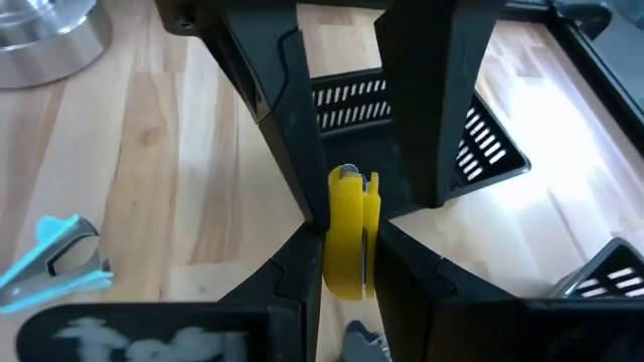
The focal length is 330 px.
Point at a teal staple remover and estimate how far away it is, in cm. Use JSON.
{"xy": [34, 285], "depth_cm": 17.3}
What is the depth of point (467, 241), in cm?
24.9
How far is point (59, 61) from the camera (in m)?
0.248
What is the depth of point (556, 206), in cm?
28.3
